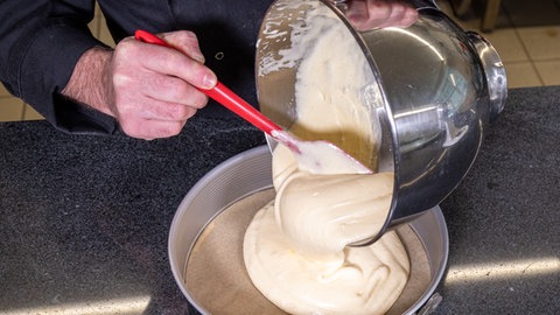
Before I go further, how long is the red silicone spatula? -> 25.4 centimeters
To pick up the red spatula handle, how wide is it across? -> 1.6 centimeters
